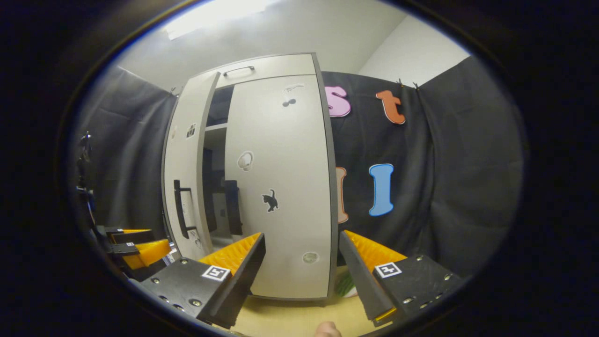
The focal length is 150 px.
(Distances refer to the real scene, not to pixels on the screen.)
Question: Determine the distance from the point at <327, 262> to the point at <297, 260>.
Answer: 8.4 centimeters

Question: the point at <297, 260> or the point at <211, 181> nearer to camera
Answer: the point at <297, 260>

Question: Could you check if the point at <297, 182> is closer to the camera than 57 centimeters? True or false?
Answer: true

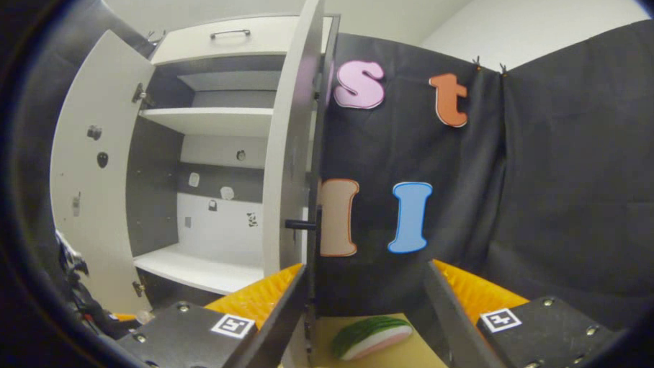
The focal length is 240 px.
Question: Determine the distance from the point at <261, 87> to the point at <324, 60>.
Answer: 33.0 centimeters

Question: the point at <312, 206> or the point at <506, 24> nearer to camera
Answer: the point at <312, 206>

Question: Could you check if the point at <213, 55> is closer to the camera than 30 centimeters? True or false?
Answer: false

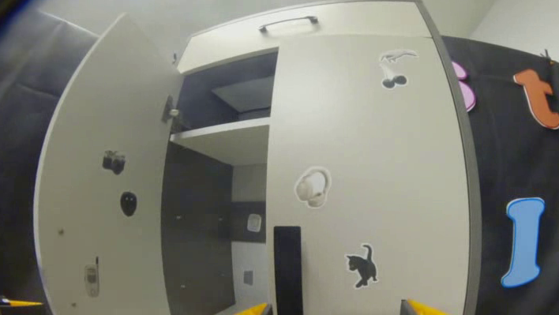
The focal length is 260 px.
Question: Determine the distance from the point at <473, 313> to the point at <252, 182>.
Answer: 62.3 centimeters

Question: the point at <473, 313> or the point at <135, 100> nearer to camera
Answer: the point at <473, 313>

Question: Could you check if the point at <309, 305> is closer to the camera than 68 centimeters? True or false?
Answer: true

